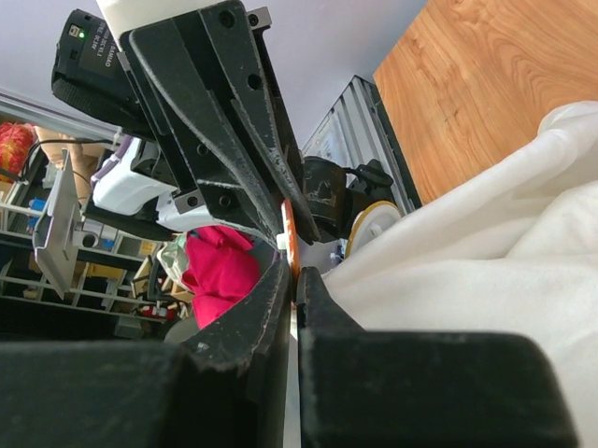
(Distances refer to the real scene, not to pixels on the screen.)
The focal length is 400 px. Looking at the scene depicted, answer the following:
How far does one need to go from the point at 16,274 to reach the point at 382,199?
4.824 metres

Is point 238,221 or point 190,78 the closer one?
point 190,78

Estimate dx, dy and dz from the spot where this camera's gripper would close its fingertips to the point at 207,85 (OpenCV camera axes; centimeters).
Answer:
(-4.1, -8.1, 3.7)

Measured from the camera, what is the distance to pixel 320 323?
0.088m

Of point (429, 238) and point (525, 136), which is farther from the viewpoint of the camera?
point (525, 136)

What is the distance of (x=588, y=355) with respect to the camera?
0.657ft

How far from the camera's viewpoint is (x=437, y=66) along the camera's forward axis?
1.671 ft

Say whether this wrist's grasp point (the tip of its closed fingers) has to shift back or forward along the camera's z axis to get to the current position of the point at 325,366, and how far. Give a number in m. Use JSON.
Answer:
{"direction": "back", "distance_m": 0.117}

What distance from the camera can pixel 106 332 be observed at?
14.677 ft

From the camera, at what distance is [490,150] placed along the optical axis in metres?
0.399

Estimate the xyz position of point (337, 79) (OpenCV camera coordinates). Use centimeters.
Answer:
(6.9, -25.5, 70.3)

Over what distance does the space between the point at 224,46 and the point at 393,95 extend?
0.442m

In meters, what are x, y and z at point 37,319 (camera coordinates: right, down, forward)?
(-2.724, 1.000, 4.243)

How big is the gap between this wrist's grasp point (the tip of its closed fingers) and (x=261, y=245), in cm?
67.2

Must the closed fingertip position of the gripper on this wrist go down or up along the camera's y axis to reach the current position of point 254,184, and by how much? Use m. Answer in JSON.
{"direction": "up", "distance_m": 0.034}

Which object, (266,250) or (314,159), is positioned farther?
(266,250)

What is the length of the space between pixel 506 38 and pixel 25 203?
182.32 inches

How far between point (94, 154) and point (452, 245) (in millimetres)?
681

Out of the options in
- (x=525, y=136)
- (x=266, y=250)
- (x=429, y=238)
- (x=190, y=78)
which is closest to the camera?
(x=190, y=78)

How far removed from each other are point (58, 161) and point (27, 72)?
0.479 feet

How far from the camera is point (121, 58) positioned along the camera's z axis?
0.658 ft

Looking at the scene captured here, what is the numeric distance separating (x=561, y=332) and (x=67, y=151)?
2.376 feet

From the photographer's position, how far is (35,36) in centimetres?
59.9

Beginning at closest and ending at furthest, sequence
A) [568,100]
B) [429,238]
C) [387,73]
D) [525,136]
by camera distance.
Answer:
[429,238] < [568,100] < [525,136] < [387,73]

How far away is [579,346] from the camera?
203mm

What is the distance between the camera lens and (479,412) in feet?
0.097

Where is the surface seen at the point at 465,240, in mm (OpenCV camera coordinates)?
(109, 11, 258)
